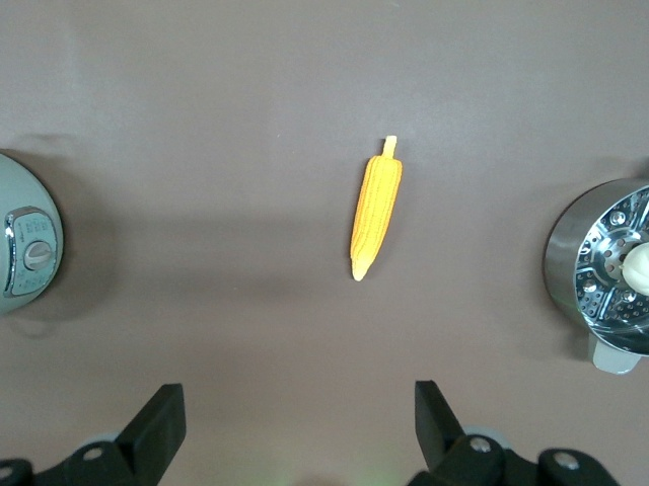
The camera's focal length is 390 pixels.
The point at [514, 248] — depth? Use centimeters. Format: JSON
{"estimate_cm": 57.8}
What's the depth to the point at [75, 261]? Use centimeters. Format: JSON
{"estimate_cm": 61.0}
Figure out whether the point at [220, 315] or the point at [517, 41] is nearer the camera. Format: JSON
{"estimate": "point at [517, 41]"}
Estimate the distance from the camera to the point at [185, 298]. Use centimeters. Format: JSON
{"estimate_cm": 61.4}
